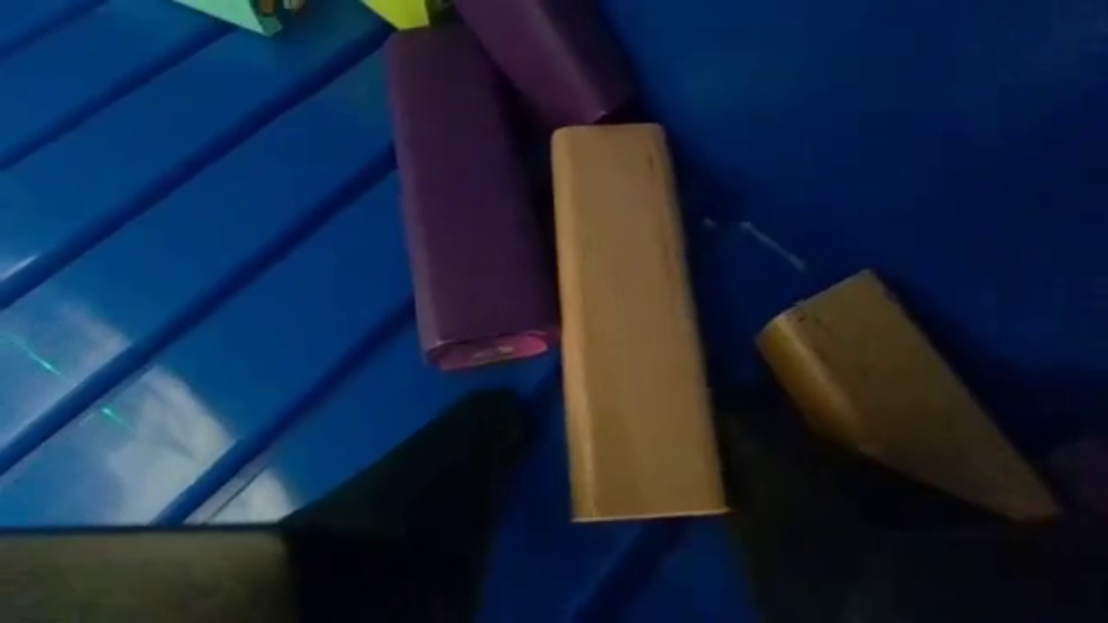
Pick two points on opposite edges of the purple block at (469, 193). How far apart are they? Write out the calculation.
Physical span ~ 2.4 cm
Opposite edges: (402, 203), (525, 186)
Apparent span = sqrt((525 - 402)**2 + (203 - 186)**2) = 124 px
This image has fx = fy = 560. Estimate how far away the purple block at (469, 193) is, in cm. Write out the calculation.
Depth = focal length * physical span / apparent span = 560 * 2.4 / 124 = 10.8 cm
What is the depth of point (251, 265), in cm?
11.6
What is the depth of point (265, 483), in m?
0.104
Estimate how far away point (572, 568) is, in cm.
9.7
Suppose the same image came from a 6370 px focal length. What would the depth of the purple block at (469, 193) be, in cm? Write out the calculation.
Depth = focal length * physical span / apparent span = 6370 * 2.4 / 124 = 123.3 cm
